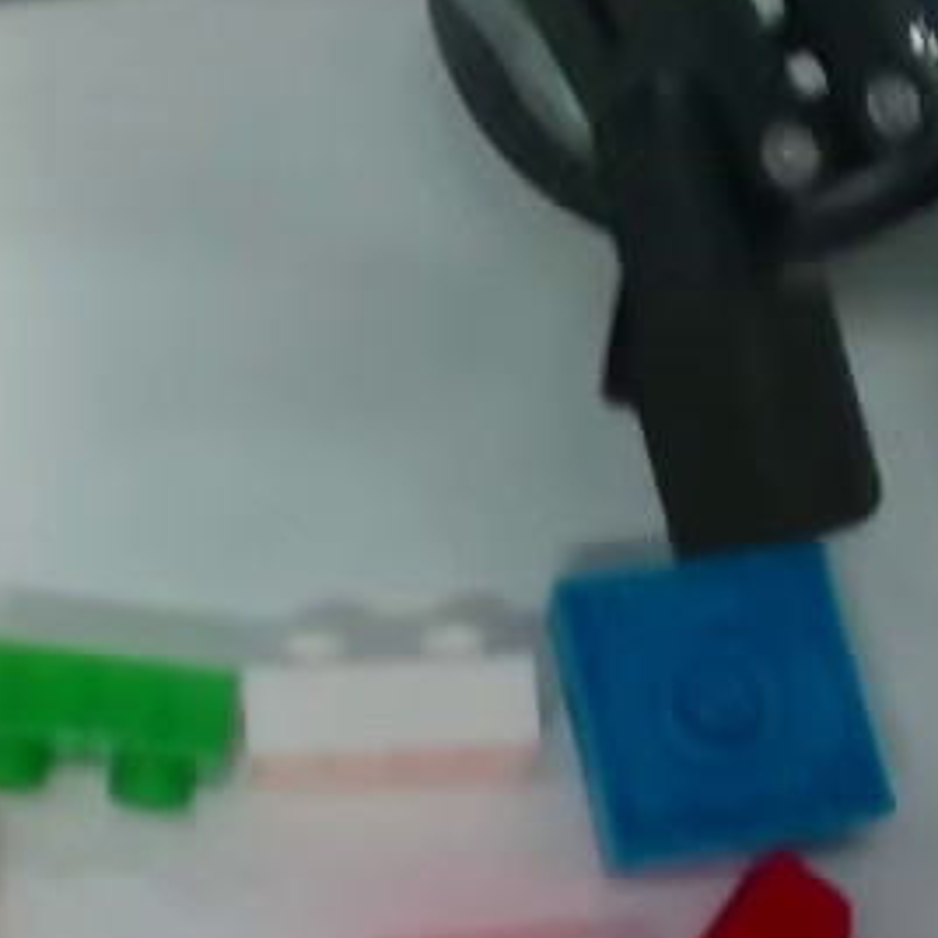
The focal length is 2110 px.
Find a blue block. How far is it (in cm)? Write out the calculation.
Position in the image: (712, 680)
Edges: (580, 734), (860, 675)
Apparent size = sqrt((860 - 580)**2 + (734 - 675)**2) = 286 px
Real size ~ 3.3 cm
Depth = focal length * real size / apparent size = 2110 * 3.3 / 286 = 24.3 cm
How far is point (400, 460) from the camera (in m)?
0.253
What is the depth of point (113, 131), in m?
0.267
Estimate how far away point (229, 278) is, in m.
0.260
